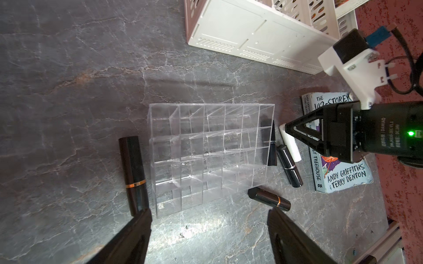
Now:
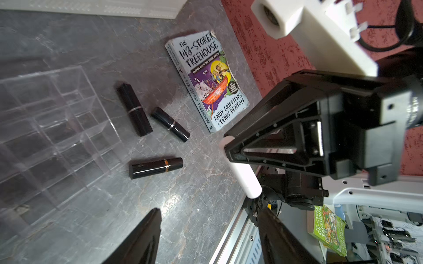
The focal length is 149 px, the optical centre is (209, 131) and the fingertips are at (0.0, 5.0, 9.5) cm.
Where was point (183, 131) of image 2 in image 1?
[299, 176]
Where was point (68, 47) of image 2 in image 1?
[245, 82]
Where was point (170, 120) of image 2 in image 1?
[291, 162]
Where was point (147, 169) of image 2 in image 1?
[264, 196]
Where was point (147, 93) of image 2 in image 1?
[278, 130]
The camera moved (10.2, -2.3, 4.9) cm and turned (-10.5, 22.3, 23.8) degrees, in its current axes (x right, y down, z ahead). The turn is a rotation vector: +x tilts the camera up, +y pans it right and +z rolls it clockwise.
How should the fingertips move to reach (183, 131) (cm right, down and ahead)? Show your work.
Match in image 1: (299, 176)
Lens distortion: small
With the camera's turn undone = (299, 176) rotated by (10.5, -22.3, -23.8) degrees = (236, 121)
Shift in x = 236 - 183 = 53 px
Pixels from centre = 236 - 209 = 27 px
Depth = (focal length × move right - pixels from centre × move ahead) / shift = (149 × 10.2 - 27 × 4.9) / 53 = (1519.8 - 132.3) / 53 = 1387.5 / 53 = 26.2 cm
Right of the camera = (x - centre x) × depth / focal length = (183 - 209) × 26.2 / 149 = -4.6 cm
Down from the camera = (y - centre y) × depth / focal length = (131 - 131) × 26.2 / 149 = 0.0 cm
Offset = (right, down, depth) - fingertips = (-4.6, 0.0, 26.2) - (0.0, 5.0, 9.5) = (-4.6, -5.0, 16.7) cm
If I closed now, would that point be between the fingertips? no
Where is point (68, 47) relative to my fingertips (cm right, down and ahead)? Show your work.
Match in image 1: (245, 82)
Lens distortion: small
With the camera's turn undone = (245, 82) rotated by (10.5, -22.3, -23.8) degrees = (157, 50)
Shift in x = 157 - 68 = 89 px
Pixels from centre = 157 - 209 = -52 px
Depth = (focal length × move right - pixels from centre × move ahead) / shift = (149 × 10.2 - (-52) × 4.9) / 89 = (1519.8 - (-254.8)) / 89 = 1774.6 / 89 = 19.9 cm
Right of the camera ≈ -19.0 cm
Down from the camera ≈ -10.5 cm
Offset = (right, down, depth) - fingertips = (-19.0, -10.5, 19.9) - (0.0, 5.0, 9.5) = (-19.0, -15.5, 10.4) cm
If I closed now, would that point be between the fingertips? no
